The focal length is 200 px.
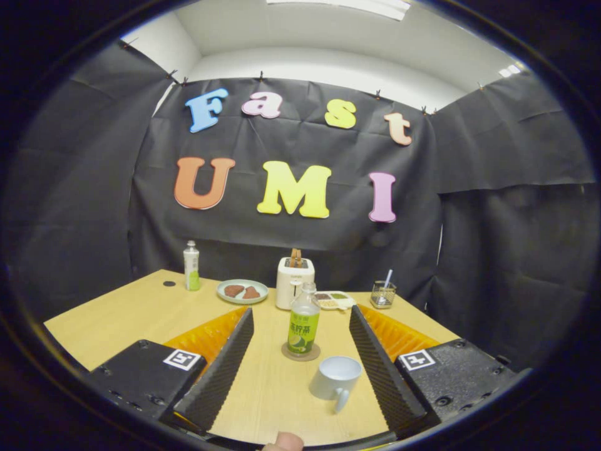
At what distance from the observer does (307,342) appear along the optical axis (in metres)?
0.376

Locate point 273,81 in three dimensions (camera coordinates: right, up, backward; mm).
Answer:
(-180, 1078, -967)

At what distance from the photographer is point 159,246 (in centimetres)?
85.5

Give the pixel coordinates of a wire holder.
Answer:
(383,292)

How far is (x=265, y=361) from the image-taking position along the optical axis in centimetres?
33.7

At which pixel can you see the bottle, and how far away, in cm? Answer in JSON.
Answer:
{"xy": [303, 319], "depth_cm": 37.3}

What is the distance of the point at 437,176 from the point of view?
40.57 inches

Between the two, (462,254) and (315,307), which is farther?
(462,254)

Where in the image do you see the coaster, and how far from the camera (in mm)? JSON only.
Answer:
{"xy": [313, 352], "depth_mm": 389}

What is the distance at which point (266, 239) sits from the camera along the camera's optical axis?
3.067 feet

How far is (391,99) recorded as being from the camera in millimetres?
1057

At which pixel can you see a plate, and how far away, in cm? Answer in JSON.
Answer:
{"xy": [242, 291], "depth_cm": 74.3}

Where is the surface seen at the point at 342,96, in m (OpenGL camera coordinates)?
(0.265, 0.960, -1.019)

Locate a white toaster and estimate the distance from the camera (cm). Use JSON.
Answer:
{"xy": [294, 282], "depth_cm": 62.5}

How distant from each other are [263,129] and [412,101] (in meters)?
1.185

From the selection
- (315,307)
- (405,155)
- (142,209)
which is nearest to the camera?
(315,307)

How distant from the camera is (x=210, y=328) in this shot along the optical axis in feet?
0.340

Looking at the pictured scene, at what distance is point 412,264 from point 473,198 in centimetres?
56.4

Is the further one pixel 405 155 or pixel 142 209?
pixel 405 155

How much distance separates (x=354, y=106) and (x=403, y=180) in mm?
623

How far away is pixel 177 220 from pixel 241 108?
795 mm

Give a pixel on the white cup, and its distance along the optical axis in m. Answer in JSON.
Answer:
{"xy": [335, 378], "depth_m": 0.219}

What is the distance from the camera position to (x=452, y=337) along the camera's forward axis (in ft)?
1.244
